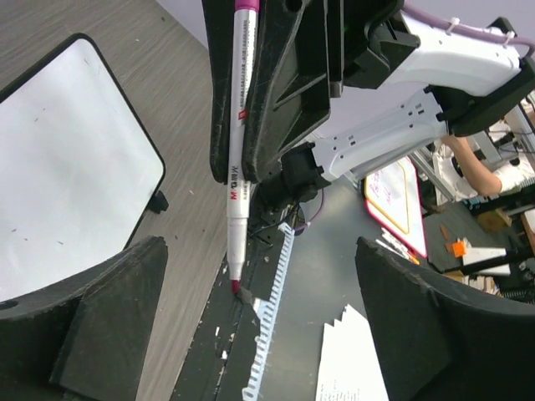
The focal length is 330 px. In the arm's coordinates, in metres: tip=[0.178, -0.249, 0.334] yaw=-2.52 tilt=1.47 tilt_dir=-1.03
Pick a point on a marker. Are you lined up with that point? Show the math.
Marker: pixel (246, 16)
Where the gripper would land, going straight down: (83, 341)
Error right in the image ~ -0.041 m (measured in the arm's xy plane; from this camera angle, the point appears right of the landing spot)
Error up in the image ~ 0.082 m
Image right, in the arm's axes = (cos(yaw), sin(yaw)) = (cos(-2.52), sin(-2.52)) = (-0.813, -0.582)
Image up, in the arm's axes = (-sin(yaw), cos(yaw)) = (0.582, -0.813)
Move = error right * image right + error up * image up = -0.041 * (-0.813, -0.582) + 0.082 * (0.582, -0.813) = (0.081, -0.043) m
New position = tip + move = (0.178, -0.249) + (0.081, -0.043) = (0.259, -0.292) m
Length of the move = sqrt(0.081**2 + (-0.043)**2) = 0.092 m
Lined up (within 0.02 m)? 0.092 >= 0.02, so no
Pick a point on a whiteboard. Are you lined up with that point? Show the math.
Whiteboard: pixel (82, 164)
Where the gripper would land, going straight down: (83, 341)
Error right in the image ~ -0.066 m
Error up in the image ~ 0.153 m
Image right, in the arm's axes = (cos(yaw), sin(yaw)) = (cos(-2.52), sin(-2.52)) = (-0.813, -0.582)
Image up, in the arm's axes = (-sin(yaw), cos(yaw)) = (0.582, -0.813)
Move = error right * image right + error up * image up = -0.066 * (-0.813, -0.582) + 0.153 * (0.582, -0.813) = (0.143, -0.086) m
New position = tip + move = (0.178, -0.249) + (0.143, -0.086) = (0.321, -0.335) m
Length of the move = sqrt(0.143**2 + (-0.086)**2) = 0.167 m
Lined up (within 0.02 m)? 0.167 >= 0.02, so no
